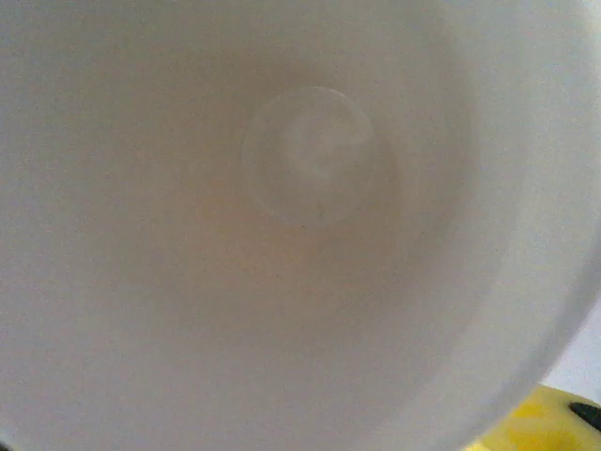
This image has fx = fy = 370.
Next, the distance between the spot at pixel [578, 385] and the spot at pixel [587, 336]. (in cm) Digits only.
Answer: 1.9
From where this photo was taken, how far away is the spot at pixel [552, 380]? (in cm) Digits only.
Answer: 13.2
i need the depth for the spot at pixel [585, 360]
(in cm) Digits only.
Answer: 12.8
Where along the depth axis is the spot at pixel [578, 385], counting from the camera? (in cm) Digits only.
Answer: 13.1
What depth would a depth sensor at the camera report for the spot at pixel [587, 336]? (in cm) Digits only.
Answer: 12.7
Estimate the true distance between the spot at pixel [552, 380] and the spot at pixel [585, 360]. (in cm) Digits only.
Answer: 1.3
